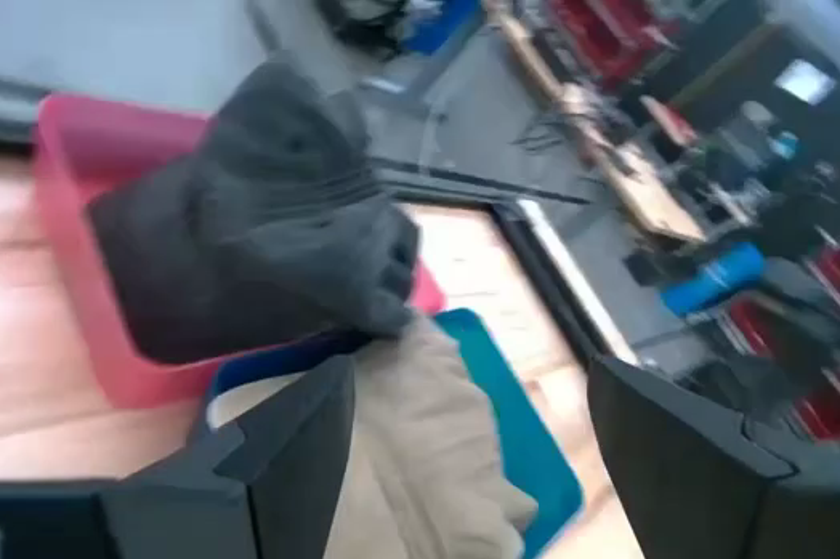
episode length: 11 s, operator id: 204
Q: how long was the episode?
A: 11 s
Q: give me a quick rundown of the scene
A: Two open bins, one pink and one teal-blue, sit on a light wood surface with dark grey and beige fabric items in them. Dark gripper jaws show at the bottom of the frame. Behind is a cluttered workspace with a grey floor and assorted gear.
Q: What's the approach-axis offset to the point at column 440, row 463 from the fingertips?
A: Roughly 11.7 cm.
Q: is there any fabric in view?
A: Yes, there are dark grey and beige fabric items.
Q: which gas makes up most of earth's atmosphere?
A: Nitrogen
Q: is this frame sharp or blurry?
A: It's blurry, most likely from camera motion.
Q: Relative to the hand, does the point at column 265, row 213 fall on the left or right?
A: Left.
